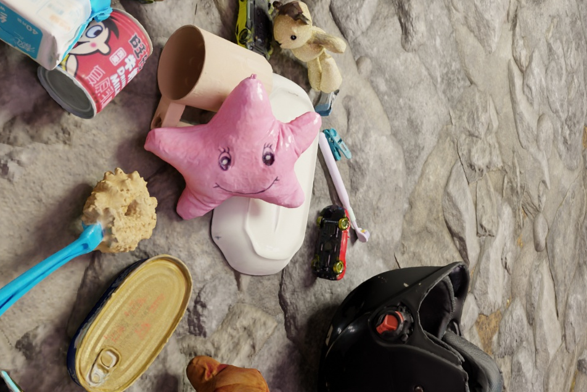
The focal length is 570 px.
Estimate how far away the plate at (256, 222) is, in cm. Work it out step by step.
Opposite edges: (308, 97), (233, 268)
Real size ≈ 24.2 cm
Size in pixels = √((308 - 233)² + (268 - 97)²) = 187 px
Distance = focal length × real size / size in pixels = 570 × 24.2 / 187 = 73.8 cm
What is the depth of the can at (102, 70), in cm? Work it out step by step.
Opposite edges: (55, 101), (143, 26)
Real size ≈ 11.0 cm
Size in pixels = √((143 - 55)² + (101 - 26)²) = 116 px
Distance = focal length × real size / size in pixels = 570 × 11.0 / 116 = 54.1 cm
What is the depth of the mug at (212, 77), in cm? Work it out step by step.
Opposite edges: (157, 75), (273, 75)
Real size ≈ 13.1 cm
Size in pixels = 273 - 157 = 116 px
Distance = focal length × real size / size in pixels = 570 × 13.1 / 116 = 64.4 cm
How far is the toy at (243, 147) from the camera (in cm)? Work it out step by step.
Opposite edges: (144, 142), (313, 142)
Real size ≈ 18.4 cm
Size in pixels = 313 - 144 = 169 px
Distance = focal length × real size / size in pixels = 570 × 18.4 / 169 = 62.1 cm
